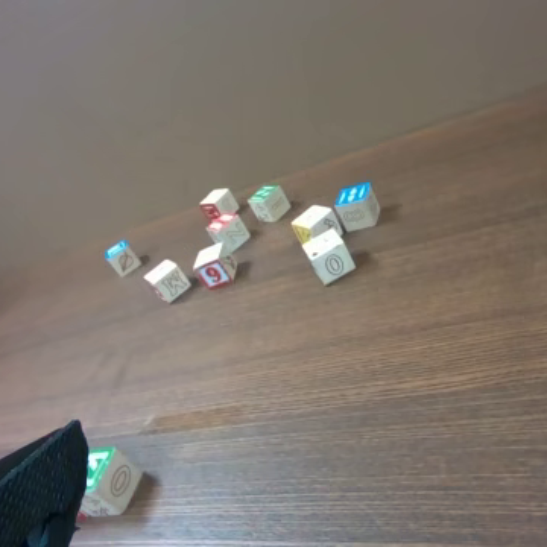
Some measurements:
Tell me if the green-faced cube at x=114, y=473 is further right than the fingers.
nope

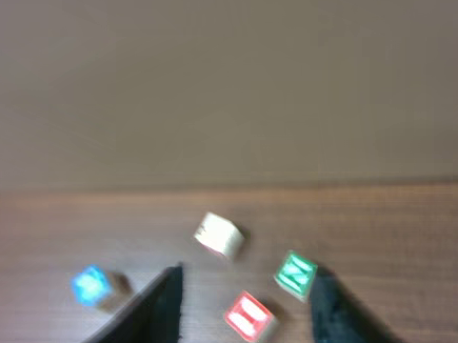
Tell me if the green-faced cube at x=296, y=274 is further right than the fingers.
yep

